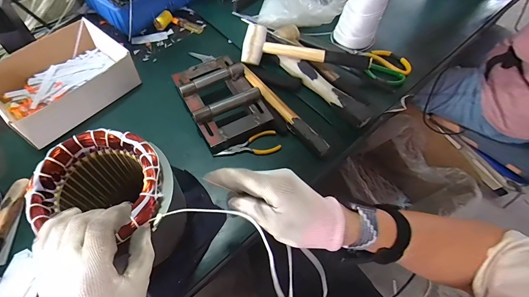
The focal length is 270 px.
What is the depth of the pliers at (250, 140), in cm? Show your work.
Opposite edges: (213, 155), (281, 145)
Physical span parallel to the image plane ≈ 12.8 cm
Span in pixels = √((281 - 213)² + (155 - 145)²) = 69 px
Distance = focal length × physical span / span in pixels = 270 × 12.8 / 69 = 50.1 cm
